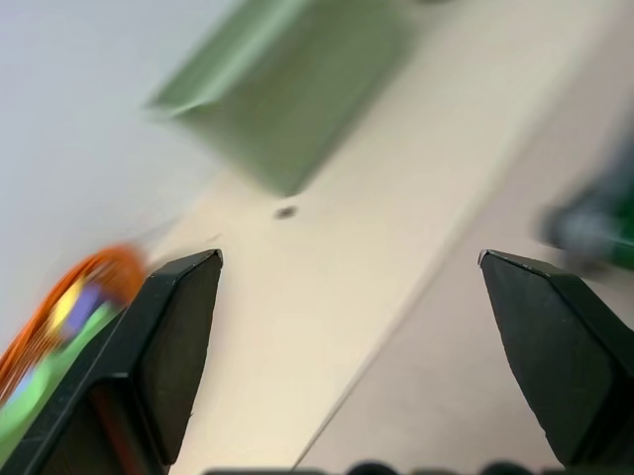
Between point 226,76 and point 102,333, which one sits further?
point 226,76

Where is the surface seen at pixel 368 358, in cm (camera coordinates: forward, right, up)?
(26.0, 3.4, -8.0)

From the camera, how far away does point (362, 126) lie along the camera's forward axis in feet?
1.325

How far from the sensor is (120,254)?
1.391 feet

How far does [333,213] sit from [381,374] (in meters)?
0.170

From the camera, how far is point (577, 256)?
0.544 ft

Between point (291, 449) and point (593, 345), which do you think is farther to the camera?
point (291, 449)

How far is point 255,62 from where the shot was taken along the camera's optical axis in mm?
303

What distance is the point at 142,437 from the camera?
2.50 inches

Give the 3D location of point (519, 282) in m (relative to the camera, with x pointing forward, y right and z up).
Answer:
(0.087, 0.045, -0.010)

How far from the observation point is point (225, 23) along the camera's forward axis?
0.443 m

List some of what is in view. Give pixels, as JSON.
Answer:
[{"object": "green bin", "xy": [297, 109]}]

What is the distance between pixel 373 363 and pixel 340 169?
0.216m

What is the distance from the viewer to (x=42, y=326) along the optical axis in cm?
43.3

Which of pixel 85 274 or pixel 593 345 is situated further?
pixel 85 274

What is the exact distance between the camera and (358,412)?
24.2cm

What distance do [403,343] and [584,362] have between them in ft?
0.628

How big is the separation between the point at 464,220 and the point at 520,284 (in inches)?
8.11
